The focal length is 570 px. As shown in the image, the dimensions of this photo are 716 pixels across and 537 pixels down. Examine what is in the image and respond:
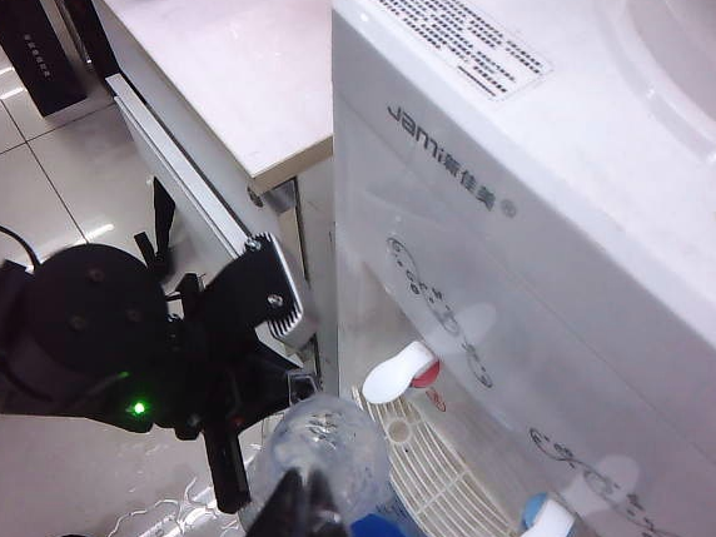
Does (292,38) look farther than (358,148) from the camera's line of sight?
Yes

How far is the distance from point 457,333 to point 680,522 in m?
0.112

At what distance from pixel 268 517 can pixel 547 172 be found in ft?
0.440

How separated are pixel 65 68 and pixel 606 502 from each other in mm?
1582

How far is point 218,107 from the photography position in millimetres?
472

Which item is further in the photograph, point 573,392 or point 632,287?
point 573,392

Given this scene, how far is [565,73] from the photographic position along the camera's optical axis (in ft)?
0.636

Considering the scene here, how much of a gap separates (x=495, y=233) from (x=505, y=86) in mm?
50

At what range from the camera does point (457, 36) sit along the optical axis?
0.671ft

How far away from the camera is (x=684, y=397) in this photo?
168 millimetres

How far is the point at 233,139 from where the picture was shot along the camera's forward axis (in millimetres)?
453

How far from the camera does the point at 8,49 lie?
132.5cm

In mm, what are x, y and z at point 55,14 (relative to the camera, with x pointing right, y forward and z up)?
(-753, 1408, 634)

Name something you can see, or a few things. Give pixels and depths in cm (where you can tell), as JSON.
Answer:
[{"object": "drip tray", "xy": [446, 487], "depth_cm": 48.6}, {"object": "mug", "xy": [321, 443]}, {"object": "red tap", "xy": [402, 373], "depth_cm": 31.3}]

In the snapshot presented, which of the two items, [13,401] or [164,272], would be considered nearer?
[13,401]

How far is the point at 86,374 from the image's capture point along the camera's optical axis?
24.2 centimetres

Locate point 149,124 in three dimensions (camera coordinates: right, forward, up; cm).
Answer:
(-26.8, 72.8, 18.5)

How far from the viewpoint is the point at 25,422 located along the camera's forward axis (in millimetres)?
1072
